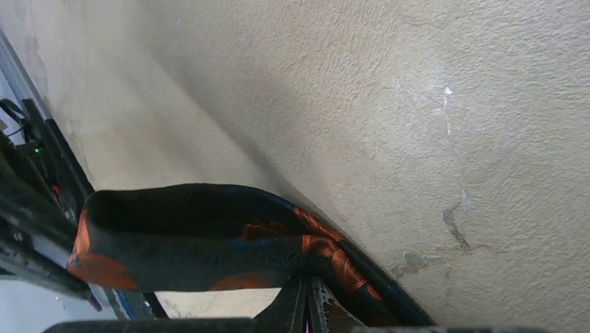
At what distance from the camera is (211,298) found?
24.3 cm

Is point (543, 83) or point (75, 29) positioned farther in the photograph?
point (75, 29)

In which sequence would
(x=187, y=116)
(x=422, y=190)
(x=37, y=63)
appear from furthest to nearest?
1. (x=37, y=63)
2. (x=187, y=116)
3. (x=422, y=190)

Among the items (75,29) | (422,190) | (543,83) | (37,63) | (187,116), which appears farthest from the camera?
(37,63)

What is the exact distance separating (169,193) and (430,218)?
87mm

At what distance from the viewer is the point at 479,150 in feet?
0.304

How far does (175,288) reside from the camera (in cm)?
12.8

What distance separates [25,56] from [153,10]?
0.398m

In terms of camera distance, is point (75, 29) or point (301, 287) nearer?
point (301, 287)

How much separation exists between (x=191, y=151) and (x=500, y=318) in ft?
0.538

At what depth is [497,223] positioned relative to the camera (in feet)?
0.306

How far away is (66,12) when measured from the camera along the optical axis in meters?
0.321

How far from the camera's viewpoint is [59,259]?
0.421ft

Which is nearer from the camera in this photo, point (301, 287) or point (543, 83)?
point (543, 83)

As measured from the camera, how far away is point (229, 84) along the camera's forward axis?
0.553 feet

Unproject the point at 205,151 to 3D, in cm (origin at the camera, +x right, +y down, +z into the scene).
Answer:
(-4.5, -0.7, 20.1)

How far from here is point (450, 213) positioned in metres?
0.103

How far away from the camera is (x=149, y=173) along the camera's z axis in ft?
0.888

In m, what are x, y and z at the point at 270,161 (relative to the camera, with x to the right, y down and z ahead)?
(-0.010, -0.002, 0.159)

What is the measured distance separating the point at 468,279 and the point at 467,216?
0.018 m

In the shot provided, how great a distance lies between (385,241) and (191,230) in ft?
0.220

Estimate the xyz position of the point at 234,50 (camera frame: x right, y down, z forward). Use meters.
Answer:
(-0.024, -0.046, 0.160)
